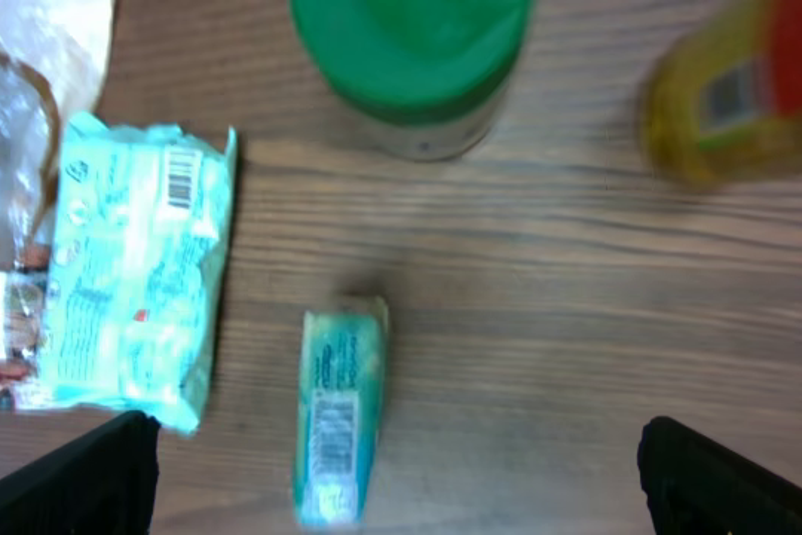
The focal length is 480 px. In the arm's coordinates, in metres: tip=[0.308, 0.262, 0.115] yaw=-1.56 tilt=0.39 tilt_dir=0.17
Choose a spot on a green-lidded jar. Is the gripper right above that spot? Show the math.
Green-lidded jar: at (416, 57)
Spot straight below the gripper: (428, 333)
Error right in the picture ≈ -0.001 m
Error up in the picture ≈ 0.088 m
Picture right, in the arm's axes = (cos(yaw), sin(yaw)) = (cos(-1.56), sin(-1.56)) = (0.011, -1.000)
Picture up, in the arm's axes = (-sin(yaw), cos(yaw)) = (1.000, 0.011)
Move = error right × picture right + error up × picture up = -0.001 × (0.011, -1.000) + 0.088 × (1.000, 0.011) = (0.088, 0.002) m
Target = tip + move = (0.308, 0.262) + (0.088, 0.002) = (0.396, 0.264) m
Length of the move = √(0.088² + 0.002²) = 0.088 m
Lined up (within 0.02 m)? 0.088 ≥ 0.02, so no
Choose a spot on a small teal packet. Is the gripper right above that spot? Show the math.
Small teal packet: at (346, 329)
Spot straight below the gripper: (428, 333)
Error right in the picture ≈ -0.026 m
Error up in the picture ≈ 0.009 m
Picture right, in the arm's axes = (cos(yaw), sin(yaw)) = (cos(-1.56), sin(-1.56)) = (0.011, -1.000)
Picture up, in the arm's axes = (-sin(yaw), cos(yaw)) = (1.000, 0.011)
Move = error right × picture right + error up × picture up = -0.026 × (0.011, -1.000) + 0.009 × (1.000, 0.011) = (0.009, 0.026) m
Target = tip + move = (0.308, 0.262) + (0.009, 0.026) = (0.317, 0.288) m
Length of the move = √(0.009² + 0.026²) = 0.028 m
Lined up (within 0.02 m)? 0.028 ≥ 0.02, so no
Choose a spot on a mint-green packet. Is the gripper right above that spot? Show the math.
Mint-green packet: at (144, 186)
Spot straight below the gripper: (428, 333)
Error right in the picture ≈ -0.119 m
Error up in the picture ≈ 0.062 m
Picture right, in the arm's axes = (cos(yaw), sin(yaw)) = (cos(-1.56), sin(-1.56)) = (0.011, -1.000)
Picture up, in the arm's axes = (-sin(yaw), cos(yaw)) = (1.000, 0.011)
Move = error right × picture right + error up × picture up = -0.119 × (0.011, -1.000) + 0.062 × (1.000, 0.011) = (0.061, 0.120) m
Target = tip + move = (0.308, 0.262) + (0.061, 0.120) = (0.369, 0.382) m
Length of the move = √(0.061² + 0.120²) = 0.135 m
Lined up (within 0.02 m)? 0.135 ≥ 0.02, so no
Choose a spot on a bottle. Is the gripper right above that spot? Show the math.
Bottle: at (765, 104)
Spot straight below the gripper: (428, 333)
Error right in the picture ≈ 0.093 m
Error up in the picture ≈ 0.077 m
Picture right, in the arm's axes = (cos(yaw), sin(yaw)) = (cos(-1.56), sin(-1.56)) = (0.011, -1.000)
Picture up, in the arm's axes = (-sin(yaw), cos(yaw)) = (1.000, 0.011)
Move = error right × picture right + error up × picture up = 0.093 × (0.011, -1.000) + 0.077 × (1.000, 0.011) = (0.078, -0.092) m
Target = tip + move = (0.308, 0.262) + (0.078, -0.092) = (0.386, 0.170) m
Length of the move = √(0.078² + (-0.092)²) = 0.121 m
Lined up (within 0.02 m)? 0.121 ≥ 0.02, so no
